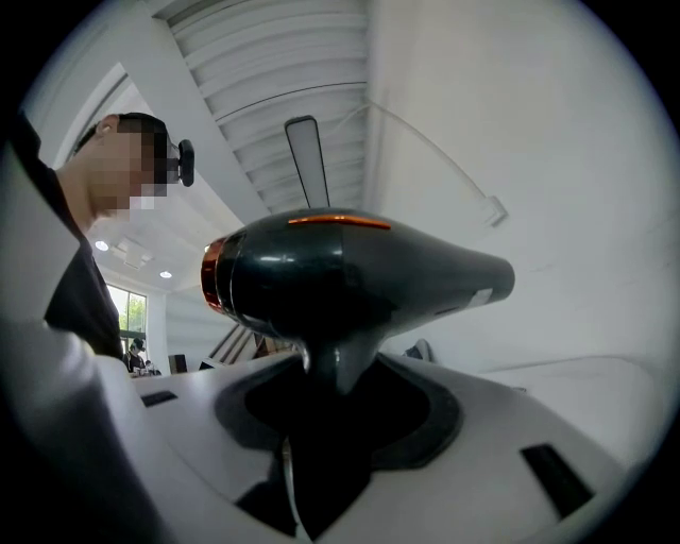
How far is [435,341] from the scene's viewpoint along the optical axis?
1191mm

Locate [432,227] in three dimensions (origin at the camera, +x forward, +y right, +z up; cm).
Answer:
(86.0, 54.2, 25.5)

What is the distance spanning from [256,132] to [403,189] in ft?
3.87

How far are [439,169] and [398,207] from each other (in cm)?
53.0

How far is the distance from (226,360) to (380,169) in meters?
3.13

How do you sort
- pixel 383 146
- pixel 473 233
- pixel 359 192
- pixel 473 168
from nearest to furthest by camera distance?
pixel 473 168
pixel 473 233
pixel 383 146
pixel 359 192

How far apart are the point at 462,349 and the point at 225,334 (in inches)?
124.19

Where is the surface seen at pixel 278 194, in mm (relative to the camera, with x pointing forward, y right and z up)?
(1524, -655, 795)

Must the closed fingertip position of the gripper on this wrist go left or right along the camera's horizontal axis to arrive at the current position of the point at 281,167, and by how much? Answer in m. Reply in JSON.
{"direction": "left", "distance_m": 0.541}

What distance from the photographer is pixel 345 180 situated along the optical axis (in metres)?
1.62

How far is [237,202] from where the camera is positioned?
1.22 meters

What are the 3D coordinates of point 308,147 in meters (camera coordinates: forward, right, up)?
(0.859, -0.209, 0.785)

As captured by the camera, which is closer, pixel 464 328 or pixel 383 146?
pixel 464 328

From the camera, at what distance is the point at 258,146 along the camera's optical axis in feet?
3.30

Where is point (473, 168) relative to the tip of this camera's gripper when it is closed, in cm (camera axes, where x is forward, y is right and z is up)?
(35.0, 52.1, 45.4)

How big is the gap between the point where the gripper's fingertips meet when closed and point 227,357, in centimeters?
288.9

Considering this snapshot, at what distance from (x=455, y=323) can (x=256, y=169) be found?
1.95 meters

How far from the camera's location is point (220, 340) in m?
2.07

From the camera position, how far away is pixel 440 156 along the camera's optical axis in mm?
587

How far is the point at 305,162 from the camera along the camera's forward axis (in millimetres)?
951

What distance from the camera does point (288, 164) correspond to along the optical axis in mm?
1253

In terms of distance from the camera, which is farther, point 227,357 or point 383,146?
point 227,357

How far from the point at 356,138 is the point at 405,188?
0.73 m

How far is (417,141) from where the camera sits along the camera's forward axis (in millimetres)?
681

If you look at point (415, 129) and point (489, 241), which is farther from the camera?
point (415, 129)

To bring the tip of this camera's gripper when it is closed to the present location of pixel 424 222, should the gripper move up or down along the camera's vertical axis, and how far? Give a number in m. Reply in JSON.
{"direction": "up", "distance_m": 0.358}

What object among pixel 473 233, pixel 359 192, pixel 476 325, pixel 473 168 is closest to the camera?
pixel 473 168
